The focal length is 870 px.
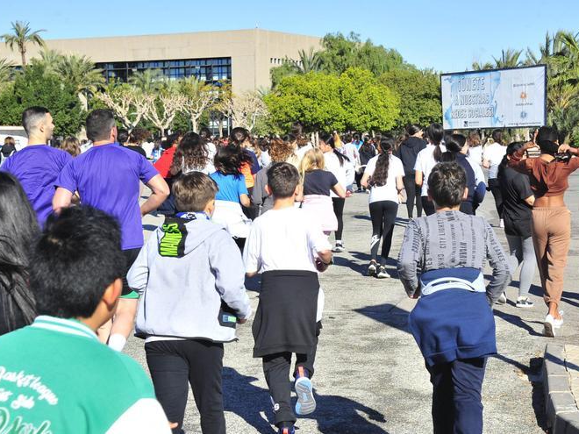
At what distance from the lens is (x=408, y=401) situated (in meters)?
6.34

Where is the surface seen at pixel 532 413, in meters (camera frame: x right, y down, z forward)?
(1.68, 1.36, 6.10)

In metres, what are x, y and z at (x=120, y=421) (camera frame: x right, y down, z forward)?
(-0.38, 0.46, 1.97)

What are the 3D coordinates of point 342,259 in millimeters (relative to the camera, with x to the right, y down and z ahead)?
(794, 630, 13108)

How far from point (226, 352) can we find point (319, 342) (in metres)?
0.88

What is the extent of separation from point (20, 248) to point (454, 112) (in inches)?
1190

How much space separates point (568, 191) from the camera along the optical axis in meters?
25.3

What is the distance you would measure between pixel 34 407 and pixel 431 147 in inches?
397

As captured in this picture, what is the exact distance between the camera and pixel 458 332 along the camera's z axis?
15.2 ft

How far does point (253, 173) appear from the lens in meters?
11.4

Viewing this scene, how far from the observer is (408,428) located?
5795 mm

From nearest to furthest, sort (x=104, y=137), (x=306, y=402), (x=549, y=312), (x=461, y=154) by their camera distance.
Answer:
(x=306, y=402) → (x=104, y=137) → (x=549, y=312) → (x=461, y=154)

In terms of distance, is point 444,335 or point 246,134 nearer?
point 444,335

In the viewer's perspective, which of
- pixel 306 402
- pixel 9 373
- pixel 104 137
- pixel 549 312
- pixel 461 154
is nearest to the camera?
pixel 9 373

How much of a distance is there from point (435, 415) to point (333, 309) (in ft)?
15.2

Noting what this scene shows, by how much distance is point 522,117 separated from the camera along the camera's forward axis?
2939cm

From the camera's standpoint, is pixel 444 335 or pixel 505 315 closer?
pixel 444 335

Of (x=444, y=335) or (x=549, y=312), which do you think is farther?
(x=549, y=312)

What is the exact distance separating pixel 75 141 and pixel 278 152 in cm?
391

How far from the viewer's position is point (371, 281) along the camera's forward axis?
37.0 ft

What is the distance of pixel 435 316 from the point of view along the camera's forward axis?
15.4 ft

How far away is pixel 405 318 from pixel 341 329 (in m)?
0.81

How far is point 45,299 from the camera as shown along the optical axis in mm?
2197
